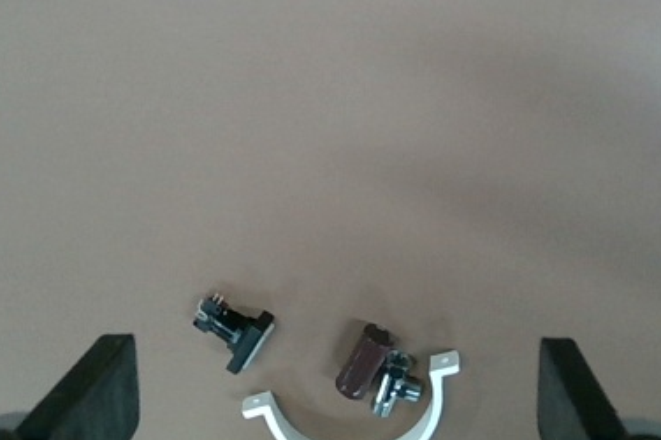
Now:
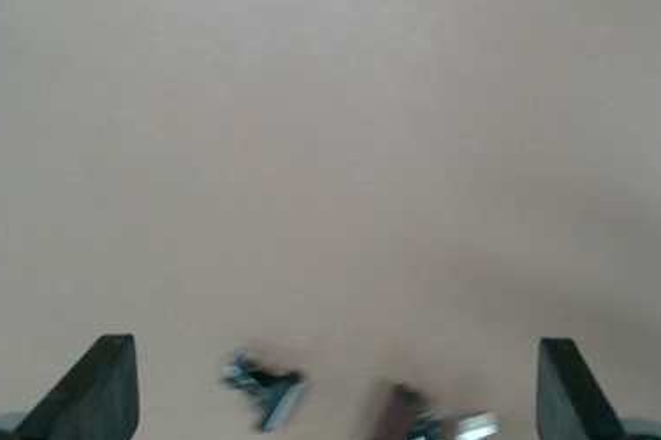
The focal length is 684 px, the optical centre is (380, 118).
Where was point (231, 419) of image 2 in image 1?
[199, 361]
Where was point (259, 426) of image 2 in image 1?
[228, 367]
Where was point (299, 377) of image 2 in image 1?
[269, 319]
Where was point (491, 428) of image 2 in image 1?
[456, 367]
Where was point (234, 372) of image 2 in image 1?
[202, 316]
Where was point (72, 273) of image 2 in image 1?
[28, 218]
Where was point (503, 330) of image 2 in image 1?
[472, 274]
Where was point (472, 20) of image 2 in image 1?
out of view
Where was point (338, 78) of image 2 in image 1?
[311, 20]
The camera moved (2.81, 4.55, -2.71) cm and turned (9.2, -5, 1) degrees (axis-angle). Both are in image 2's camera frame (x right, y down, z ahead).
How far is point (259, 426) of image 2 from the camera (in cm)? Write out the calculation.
Same point in image 1: (228, 367)
Lens distortion: small
Corrected for the turn = (228, 367) rotated by (-9.2, 5, -1) degrees = (286, 497)
Shift in y = 497 - 426 = 71 px
Pixels from centre = 497 - 118 = 379 px
Depth = (focal length * move down - pixels from centre * move ahead) / shift = (684 * 4.55 - 379 * (-2.71)) / 71 = (3112.2 - (-1027.09)) / 71 = 4139.29 / 71 = 58.3 cm
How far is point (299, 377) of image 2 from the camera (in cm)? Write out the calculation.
Same point in image 1: (269, 319)
Lens distortion: small
Corrected for the turn = (269, 319) rotated by (-9.2, 5, -1) degrees = (329, 444)
Shift in y = 444 - 377 = 67 px
Pixels from centre = 444 - 118 = 326 px
Depth = (focal length * move down - pixels from centre * move ahead) / shift = (684 * 4.55 - 326 * (-2.71)) / 67 = (3112.2 - (-883.46)) / 67 = 3995.66 / 67 = 59.6 cm
